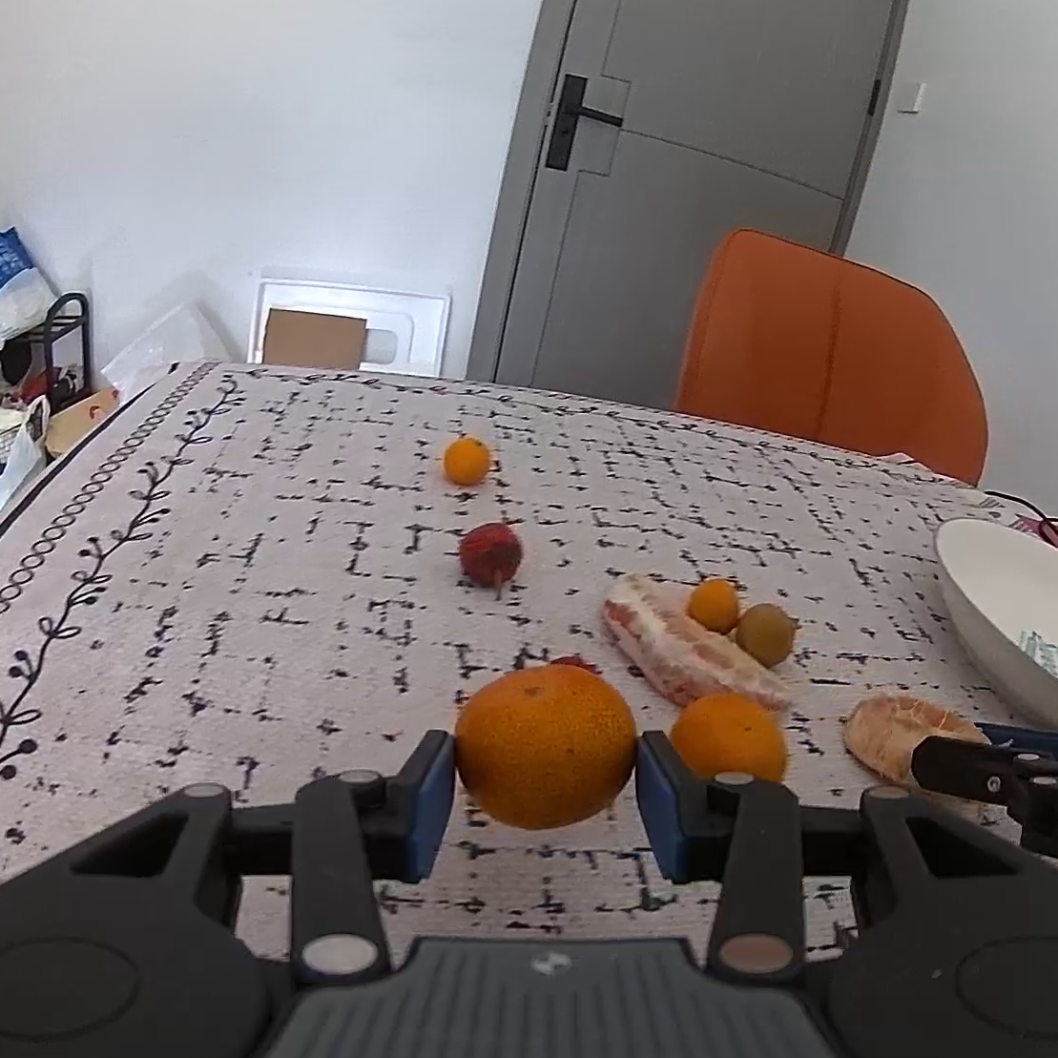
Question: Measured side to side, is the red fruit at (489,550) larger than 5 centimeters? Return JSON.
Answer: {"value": false}

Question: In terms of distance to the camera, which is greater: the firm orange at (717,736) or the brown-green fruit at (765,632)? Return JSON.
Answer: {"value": "brown-green fruit"}

